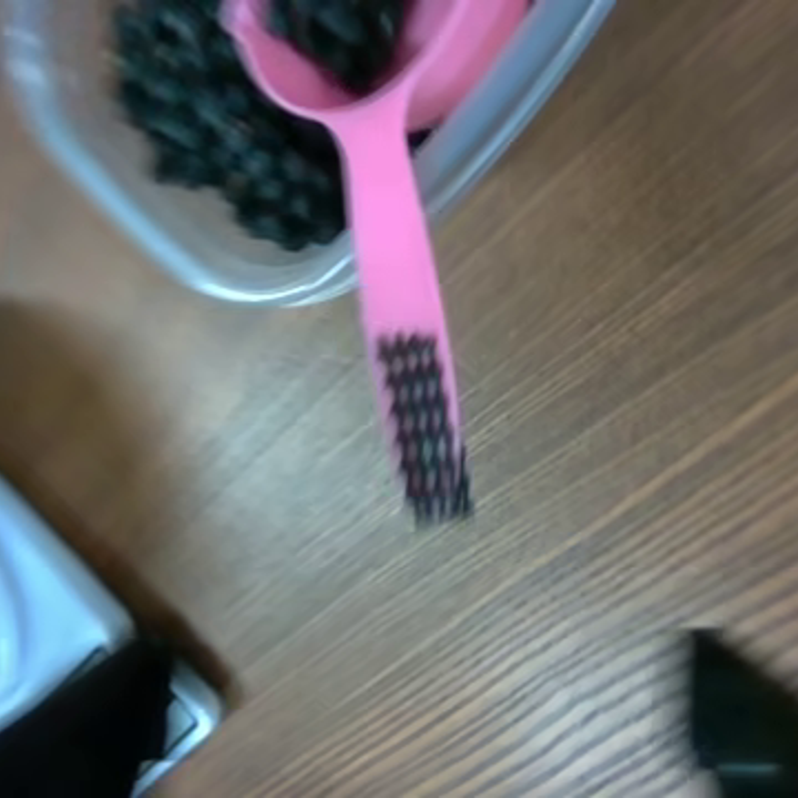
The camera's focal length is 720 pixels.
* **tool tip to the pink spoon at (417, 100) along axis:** 9.1 centimeters.
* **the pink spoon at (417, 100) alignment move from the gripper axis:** Left: 0.3 centimeters, up: 6.5 centimeters.
